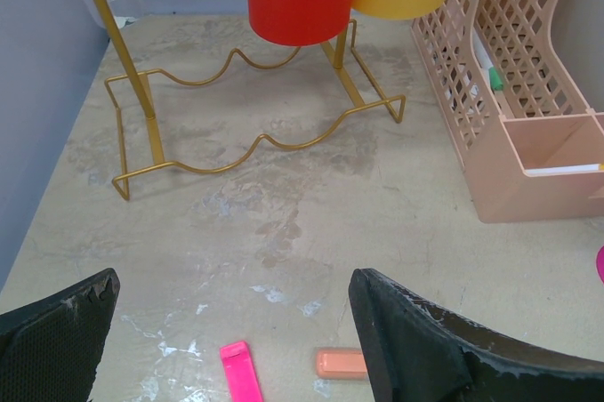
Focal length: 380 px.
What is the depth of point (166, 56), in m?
0.564
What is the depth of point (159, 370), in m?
0.351
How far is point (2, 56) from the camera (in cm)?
41.6
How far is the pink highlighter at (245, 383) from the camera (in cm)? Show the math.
True span ~ 2.5 cm
Edge pixels: (230, 387), (257, 380)
Apparent span = sqrt((257 - 230)**2 + (387 - 380)**2) = 28 px
Depth = focal length * true span / apparent span = 380 * 2.5 / 28 = 33.9 cm
